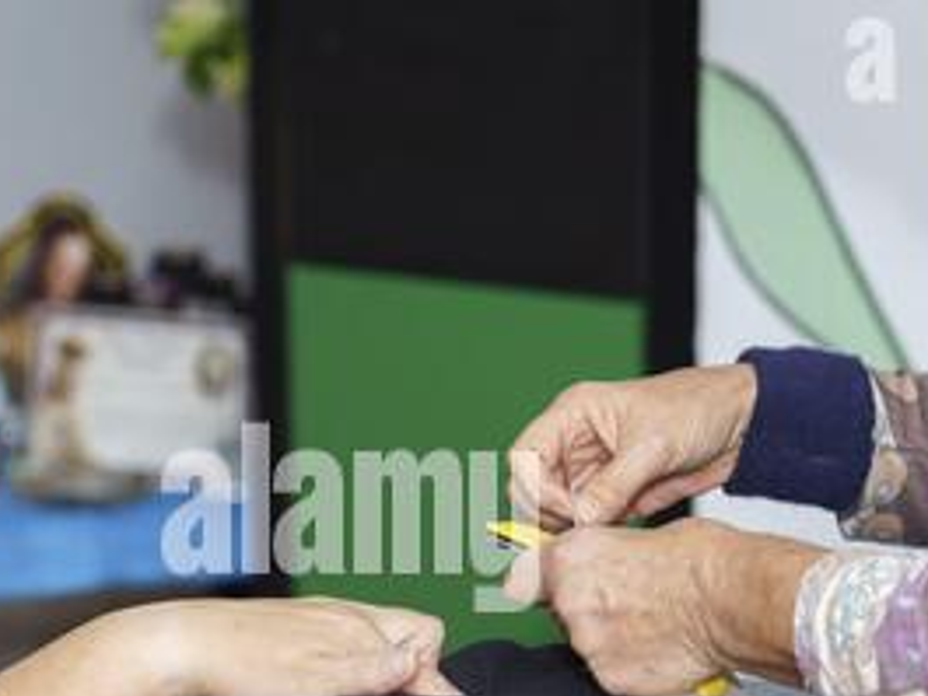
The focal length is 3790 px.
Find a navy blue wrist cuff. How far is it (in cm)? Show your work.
Location: (807, 428)
Endpoints: (800, 501), (817, 351)
Size in the image = √((817 - 800)² + (501 - 351)²) = 151 px
True size ≈ 8.7 cm
Depth = focal length × true size / size in the image = 3790 × 8.7 / 151 = 218.4 cm
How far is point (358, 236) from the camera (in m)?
3.391
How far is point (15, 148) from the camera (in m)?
3.816
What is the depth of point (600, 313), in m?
3.102
